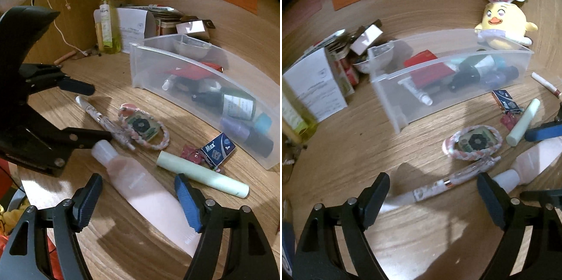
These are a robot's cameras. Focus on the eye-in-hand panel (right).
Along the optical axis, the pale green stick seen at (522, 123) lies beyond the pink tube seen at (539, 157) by 3 cm.
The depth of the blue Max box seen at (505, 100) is 16 cm.
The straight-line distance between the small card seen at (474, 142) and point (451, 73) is 8 cm.
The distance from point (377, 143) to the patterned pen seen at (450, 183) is 10 cm.
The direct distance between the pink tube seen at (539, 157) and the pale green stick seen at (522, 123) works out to 5 cm.
